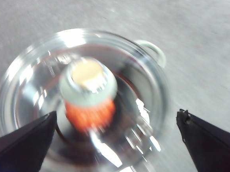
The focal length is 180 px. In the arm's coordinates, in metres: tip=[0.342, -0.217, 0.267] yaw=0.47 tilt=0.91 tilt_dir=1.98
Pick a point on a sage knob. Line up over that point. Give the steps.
Sage knob: at (88, 81)
Spot straight below the gripper: (107, 161)
Error right in the picture ≈ -0.030 m
Error up in the picture ≈ 0.064 m
Picture right, in the arm's axes = (cos(yaw), sin(yaw)) = (cos(0.47), sin(0.47)) = (0.892, 0.453)
Picture up, in the arm's axes = (-sin(yaw), cos(yaw)) = (-0.453, 0.892)
Move = error right · picture right + error up · picture up = -0.030 · (0.892, 0.453) + 0.064 · (-0.453, 0.892) = (-0.056, 0.043) m
Goal = tip + move = (0.342, -0.217) + (-0.056, 0.043) = (0.286, -0.174) m
Distance to move = √((-0.056)² + 0.043²) = 0.071 m
Lined up to begin with (within 0.02 m)? 0.071 ≥ 0.02, so no
